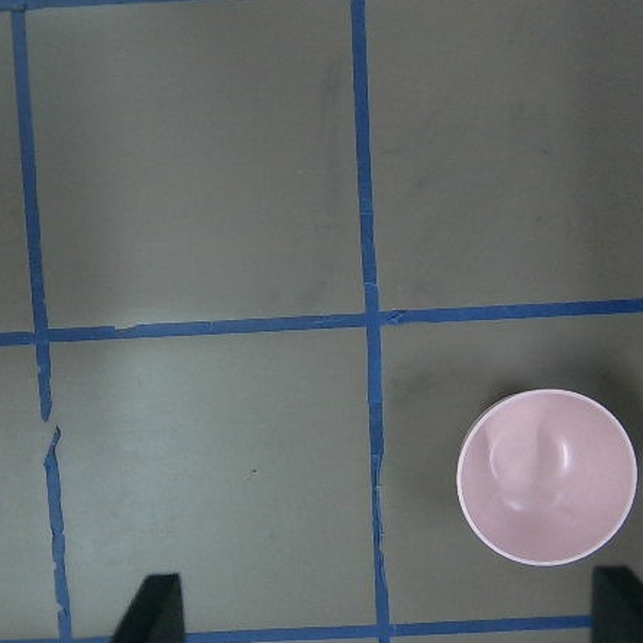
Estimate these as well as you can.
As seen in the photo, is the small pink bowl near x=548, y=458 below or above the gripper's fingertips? above
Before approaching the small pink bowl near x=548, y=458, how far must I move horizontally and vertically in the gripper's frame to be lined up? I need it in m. right by 0.144 m and down by 0.062 m
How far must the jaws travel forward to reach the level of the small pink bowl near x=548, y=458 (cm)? 33.5 cm
